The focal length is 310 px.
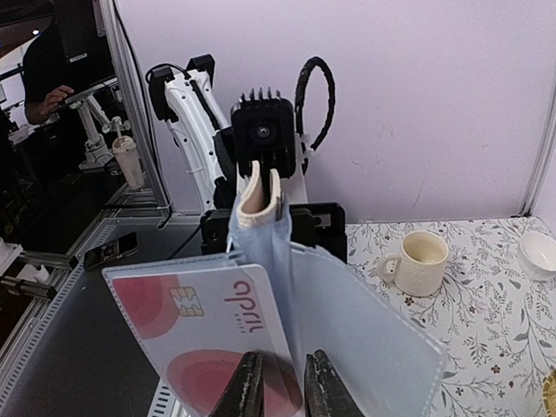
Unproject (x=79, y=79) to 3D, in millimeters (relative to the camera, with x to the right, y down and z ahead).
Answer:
(-563, -363, 683)

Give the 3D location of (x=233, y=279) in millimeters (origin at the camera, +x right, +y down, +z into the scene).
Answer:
(-12, 20, 82)

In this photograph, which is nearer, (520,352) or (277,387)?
(277,387)

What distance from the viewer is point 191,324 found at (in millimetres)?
91

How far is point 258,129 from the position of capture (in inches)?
6.53

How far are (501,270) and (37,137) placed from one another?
3.937m

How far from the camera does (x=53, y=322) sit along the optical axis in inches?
20.76

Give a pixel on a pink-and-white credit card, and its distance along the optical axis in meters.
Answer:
[202, 329], 0.091 meters

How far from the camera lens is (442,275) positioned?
500 millimetres

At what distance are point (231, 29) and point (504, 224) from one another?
786 mm

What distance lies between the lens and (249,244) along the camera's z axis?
92mm

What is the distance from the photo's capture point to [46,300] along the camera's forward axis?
0.583 m

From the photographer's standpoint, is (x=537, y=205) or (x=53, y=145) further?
(x=53, y=145)

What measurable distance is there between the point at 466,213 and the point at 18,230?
3.130 meters

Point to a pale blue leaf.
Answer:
(373, 338)

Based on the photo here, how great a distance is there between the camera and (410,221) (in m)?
0.762

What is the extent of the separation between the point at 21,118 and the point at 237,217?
393.4 cm

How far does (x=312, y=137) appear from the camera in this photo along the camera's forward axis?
0.667 m
